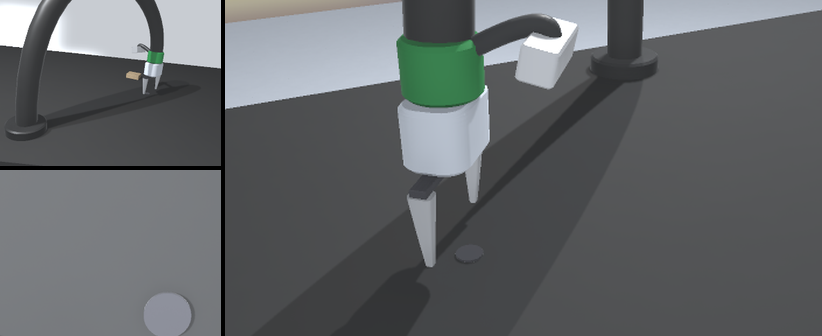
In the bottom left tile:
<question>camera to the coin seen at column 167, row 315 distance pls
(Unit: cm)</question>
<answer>Approximately 15.3 cm.</answer>
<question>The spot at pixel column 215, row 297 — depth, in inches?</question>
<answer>Depth: 5.9 in.</answer>
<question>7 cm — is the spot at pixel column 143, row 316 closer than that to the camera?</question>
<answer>No</answer>
